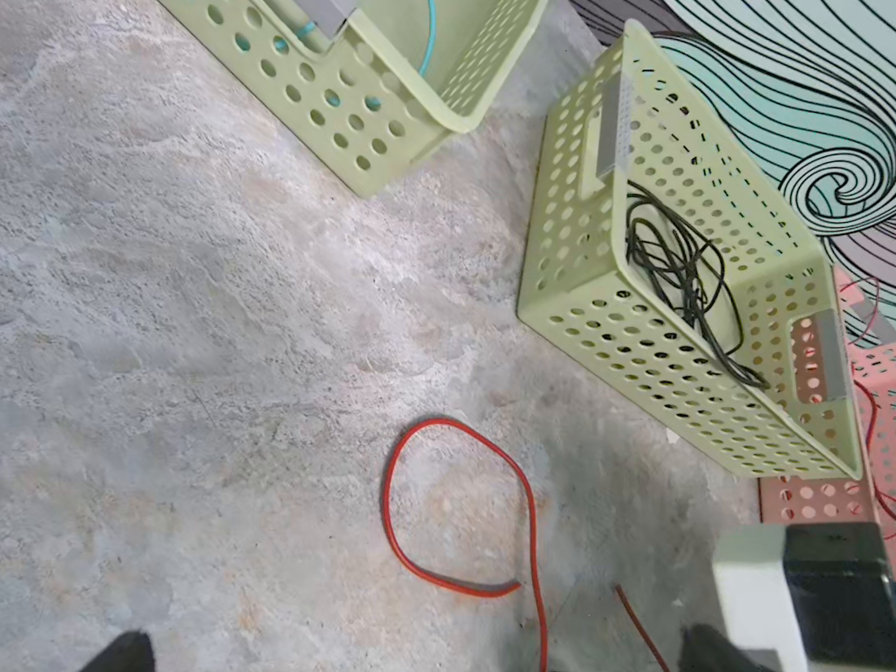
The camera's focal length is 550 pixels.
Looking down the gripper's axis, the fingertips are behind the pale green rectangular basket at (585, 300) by 22.1 cm.
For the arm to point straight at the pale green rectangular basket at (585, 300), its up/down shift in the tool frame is 3.4 cm down.
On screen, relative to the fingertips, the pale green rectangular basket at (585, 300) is higher.
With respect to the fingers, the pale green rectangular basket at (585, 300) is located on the right.
